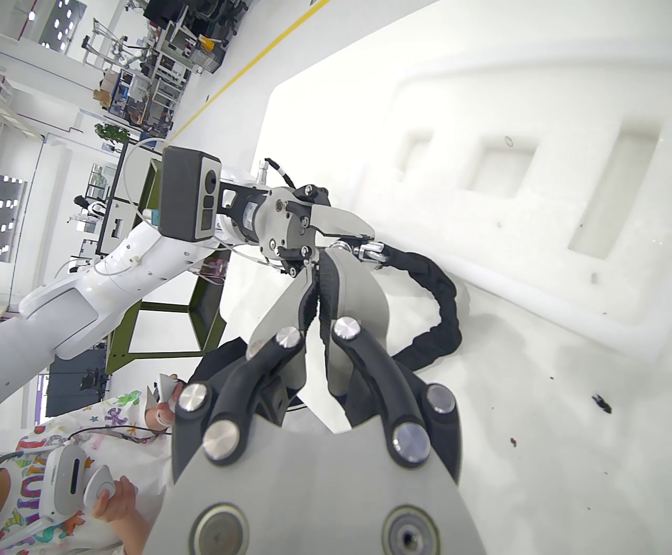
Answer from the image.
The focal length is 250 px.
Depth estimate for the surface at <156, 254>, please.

33.0cm

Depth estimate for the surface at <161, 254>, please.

33.1cm

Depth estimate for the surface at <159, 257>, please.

33.2cm

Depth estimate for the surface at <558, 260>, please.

17.1cm

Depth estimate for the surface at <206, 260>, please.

103.5cm

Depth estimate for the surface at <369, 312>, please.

9.9cm

